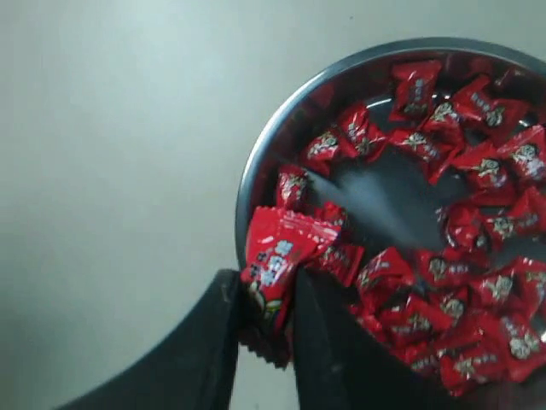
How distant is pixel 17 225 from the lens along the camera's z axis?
0.342 metres

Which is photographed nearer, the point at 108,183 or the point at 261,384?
the point at 261,384

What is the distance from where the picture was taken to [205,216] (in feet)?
1.025

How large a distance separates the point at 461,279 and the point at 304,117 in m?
0.143

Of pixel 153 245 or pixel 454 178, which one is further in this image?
pixel 153 245

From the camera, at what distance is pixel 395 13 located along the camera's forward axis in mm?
303

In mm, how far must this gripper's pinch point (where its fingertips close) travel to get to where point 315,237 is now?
22

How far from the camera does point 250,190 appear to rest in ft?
0.886

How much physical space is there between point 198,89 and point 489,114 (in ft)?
0.670

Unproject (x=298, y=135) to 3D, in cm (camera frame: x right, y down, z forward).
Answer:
(1.8, -3.6, 29.0)

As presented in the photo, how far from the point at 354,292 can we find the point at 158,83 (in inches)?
8.51

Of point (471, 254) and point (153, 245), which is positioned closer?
point (471, 254)

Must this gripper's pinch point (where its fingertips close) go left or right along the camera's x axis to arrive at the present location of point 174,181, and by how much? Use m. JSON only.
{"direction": "left", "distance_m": 0.074}

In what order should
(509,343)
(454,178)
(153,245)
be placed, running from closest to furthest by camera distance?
(509,343)
(454,178)
(153,245)

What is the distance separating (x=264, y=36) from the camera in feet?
1.052

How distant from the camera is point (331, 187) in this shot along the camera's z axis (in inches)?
11.58

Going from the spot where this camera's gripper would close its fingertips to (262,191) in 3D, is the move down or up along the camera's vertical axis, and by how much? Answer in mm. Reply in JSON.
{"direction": "up", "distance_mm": 29}

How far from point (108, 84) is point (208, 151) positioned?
0.338ft

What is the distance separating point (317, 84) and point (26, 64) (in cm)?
25.7

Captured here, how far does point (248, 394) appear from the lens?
29.1 cm

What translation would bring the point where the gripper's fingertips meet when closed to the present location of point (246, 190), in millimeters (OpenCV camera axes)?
(-15, -30, 149)

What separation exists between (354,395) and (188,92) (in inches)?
11.49

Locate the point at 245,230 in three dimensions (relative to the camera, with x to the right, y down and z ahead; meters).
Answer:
(-0.017, 0.027, 0.267)

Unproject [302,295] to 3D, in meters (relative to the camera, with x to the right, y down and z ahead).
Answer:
(0.008, 0.029, 0.112)

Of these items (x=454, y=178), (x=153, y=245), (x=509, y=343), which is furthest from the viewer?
(x=153, y=245)

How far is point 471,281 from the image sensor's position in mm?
257

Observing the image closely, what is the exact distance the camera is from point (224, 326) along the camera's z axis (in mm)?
90
